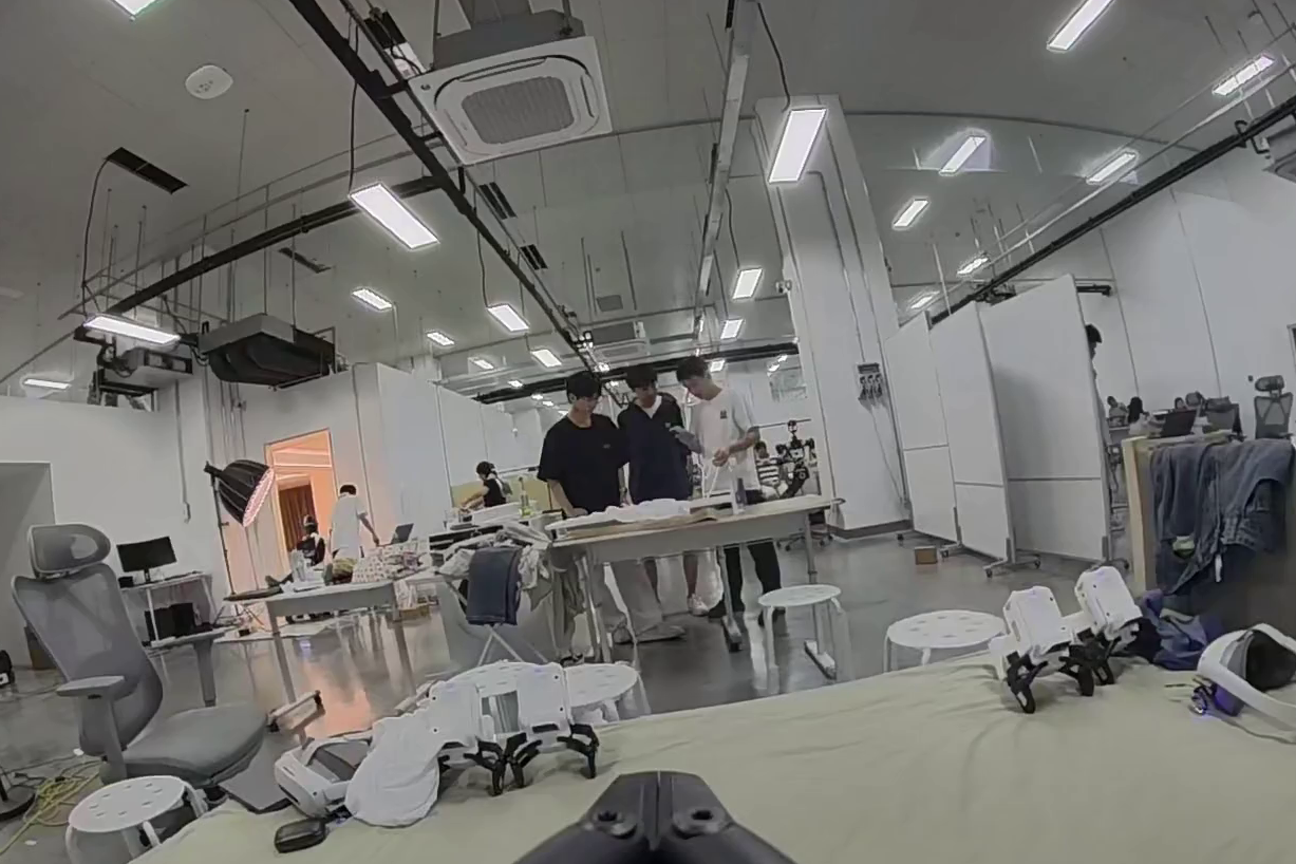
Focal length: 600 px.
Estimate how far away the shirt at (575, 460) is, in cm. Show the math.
Real size ≈ 51.1 cm
Endpoints: (540, 455), (620, 467)
Apparent size = √((620 - 540)² + (467 - 455)²) = 81 px
Depth = focal length × real size / apparent size = 600 × 51.1 / 81 = 378.5 cm
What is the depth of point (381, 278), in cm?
695.7
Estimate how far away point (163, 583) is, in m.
5.384
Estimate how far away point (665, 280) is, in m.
8.113
